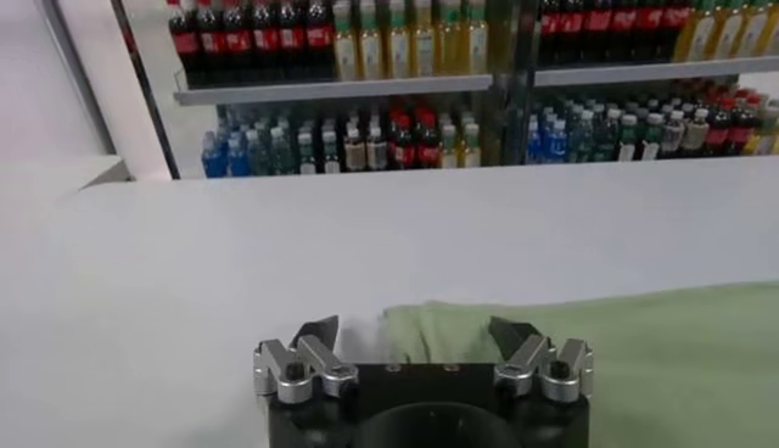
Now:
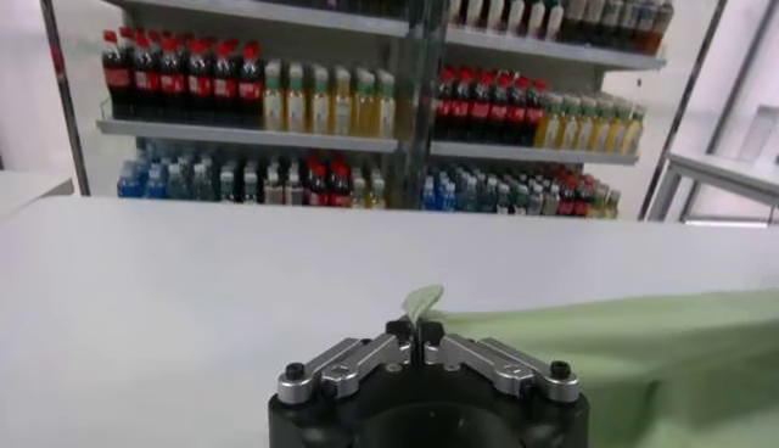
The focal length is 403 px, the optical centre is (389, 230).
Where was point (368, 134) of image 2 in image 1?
[456, 71]
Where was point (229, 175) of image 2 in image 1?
[307, 137]
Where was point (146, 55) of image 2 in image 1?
[209, 13]
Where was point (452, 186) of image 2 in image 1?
[561, 124]
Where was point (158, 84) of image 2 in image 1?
[225, 44]
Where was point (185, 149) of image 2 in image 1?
[263, 112]
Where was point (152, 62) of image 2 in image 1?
[216, 21]
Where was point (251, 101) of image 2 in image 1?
[321, 49]
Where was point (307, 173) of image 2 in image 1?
[389, 125]
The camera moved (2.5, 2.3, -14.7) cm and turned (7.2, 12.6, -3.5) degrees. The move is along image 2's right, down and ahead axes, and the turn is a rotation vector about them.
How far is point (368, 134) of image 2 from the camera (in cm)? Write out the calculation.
Same point in image 1: (456, 71)
Lens distortion: small
Corrected for the turn = (456, 71) rotated by (-7.2, -12.6, 3.5) degrees = (373, 130)
Shift in x = 373 − 368 = 5 px, too small to triangulate
Depth by eye ≈ 135.0 cm
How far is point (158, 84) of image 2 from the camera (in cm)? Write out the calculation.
Same point in image 1: (225, 44)
Lens distortion: small
Corrected for the turn = (225, 44) rotated by (-7.2, -12.6, 3.5) degrees = (134, 72)
Shift in x = 134 − 158 = -24 px
Pixels from centre = 134 − 389 = -255 px
Depth = (focal length × move right − pixels from centre × move ahead) / shift = (403 × 2.5 − (-255) × (-14.7)) / (-24) = (1007.5 − 3748.5) / (-24) = -2741 / (-24) = 114.2 cm
